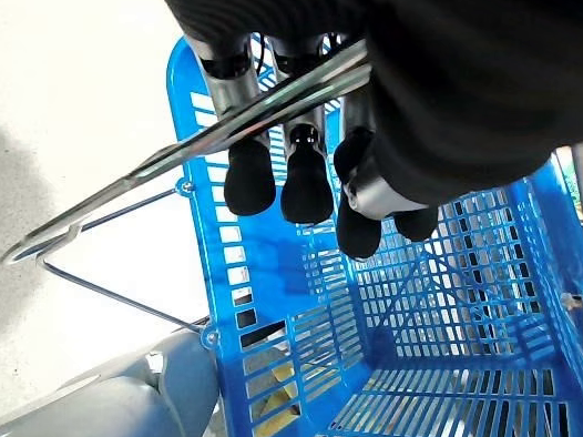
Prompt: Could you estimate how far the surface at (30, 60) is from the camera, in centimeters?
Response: 65.3

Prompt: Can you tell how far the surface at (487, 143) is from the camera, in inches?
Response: 2.3

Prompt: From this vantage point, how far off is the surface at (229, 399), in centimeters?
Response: 23.8

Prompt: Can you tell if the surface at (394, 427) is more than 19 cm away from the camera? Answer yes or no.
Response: Yes.

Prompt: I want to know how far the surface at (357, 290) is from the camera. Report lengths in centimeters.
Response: 42.7

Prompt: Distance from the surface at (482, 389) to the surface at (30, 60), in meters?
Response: 0.853

